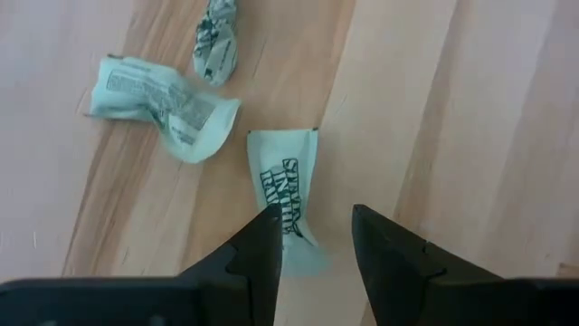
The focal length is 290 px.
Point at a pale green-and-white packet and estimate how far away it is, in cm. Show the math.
Position in the image: (143, 91)
Edges: (99, 76), (226, 137)
Span in the image = √((226 - 99)² + (137 - 76)²) = 141 px
Real span ≈ 5.5 cm
Distance from the camera = focal length · real span / span in the image = 290 · 5.5 / 141 = 11.3 cm
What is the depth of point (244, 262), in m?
0.064
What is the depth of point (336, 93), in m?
0.126
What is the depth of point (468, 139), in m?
0.134
